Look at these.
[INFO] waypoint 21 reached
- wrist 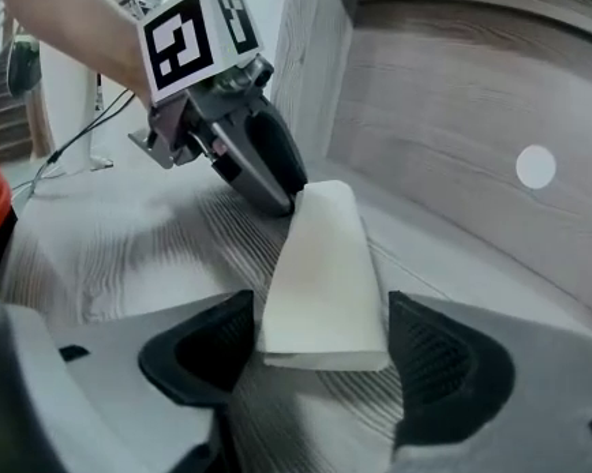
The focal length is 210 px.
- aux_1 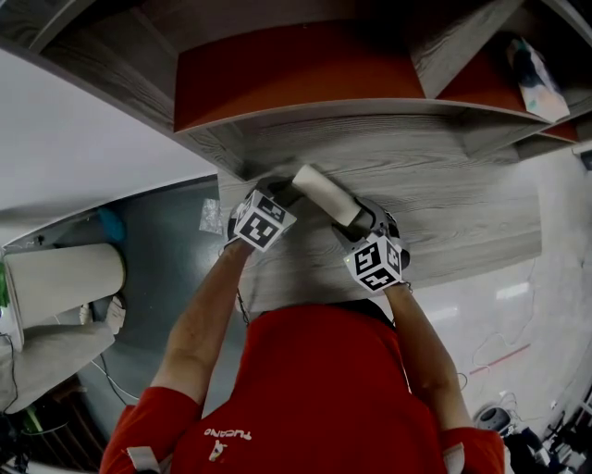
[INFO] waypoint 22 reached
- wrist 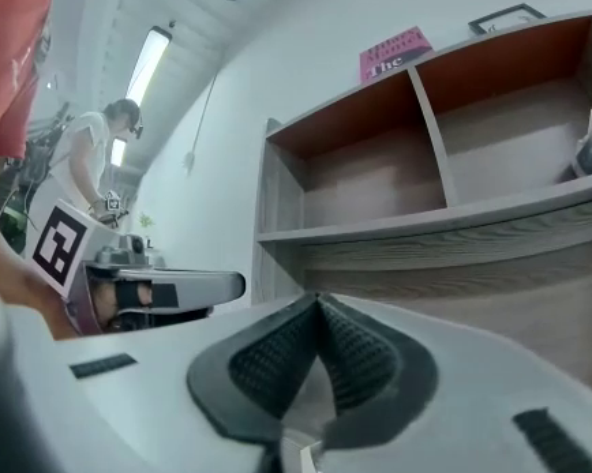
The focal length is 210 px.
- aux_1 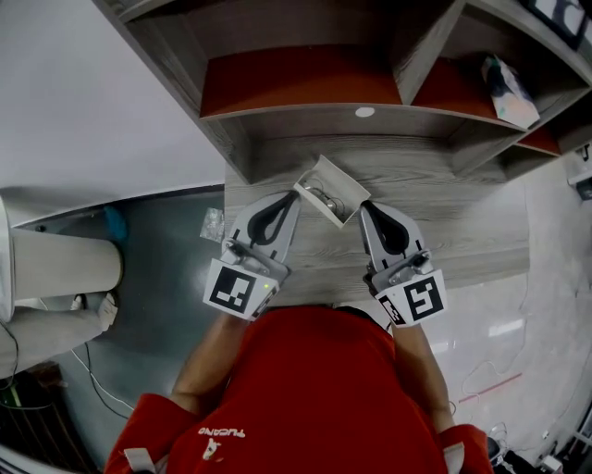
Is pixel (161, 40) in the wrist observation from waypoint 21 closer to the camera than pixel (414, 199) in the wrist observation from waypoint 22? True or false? true
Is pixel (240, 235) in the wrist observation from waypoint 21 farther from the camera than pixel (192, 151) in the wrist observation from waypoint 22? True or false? false
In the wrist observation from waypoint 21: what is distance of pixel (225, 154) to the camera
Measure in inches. 5.9
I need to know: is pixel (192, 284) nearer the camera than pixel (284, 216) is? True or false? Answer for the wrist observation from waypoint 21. true
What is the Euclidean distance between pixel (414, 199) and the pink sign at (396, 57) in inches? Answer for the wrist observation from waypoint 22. 12.1
